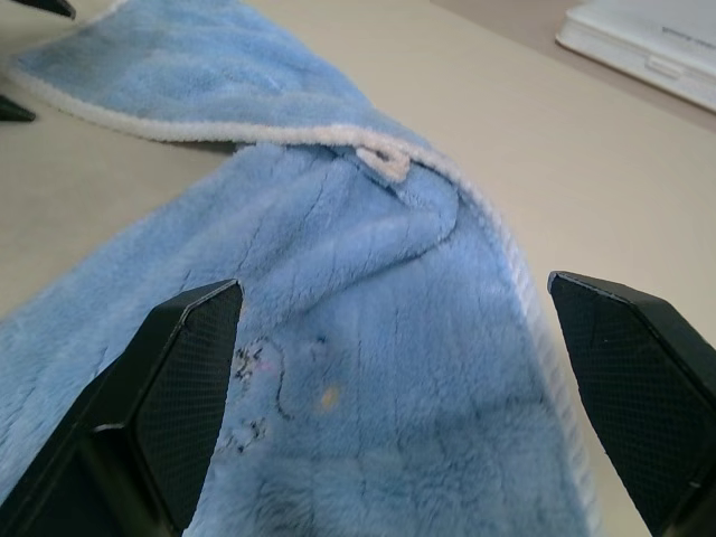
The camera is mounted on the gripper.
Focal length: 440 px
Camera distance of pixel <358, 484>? 4.5 inches
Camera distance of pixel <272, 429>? 4.9 inches
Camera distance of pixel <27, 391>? 4.8 inches
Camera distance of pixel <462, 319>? 6.0 inches
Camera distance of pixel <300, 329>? 5.7 inches
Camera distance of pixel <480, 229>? 7.2 inches
